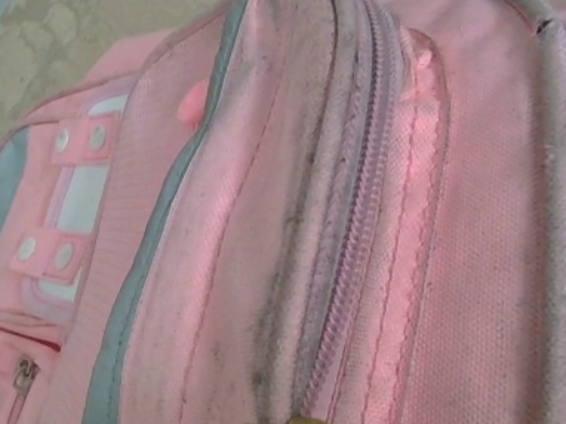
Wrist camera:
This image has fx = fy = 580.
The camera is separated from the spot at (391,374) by 127 millimeters.
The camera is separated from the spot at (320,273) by 110 millimeters.
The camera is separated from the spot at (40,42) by 466 millimeters.
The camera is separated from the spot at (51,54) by 459 millimeters.
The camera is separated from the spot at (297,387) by 100 millimeters.
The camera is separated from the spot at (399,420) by 123 millimeters.
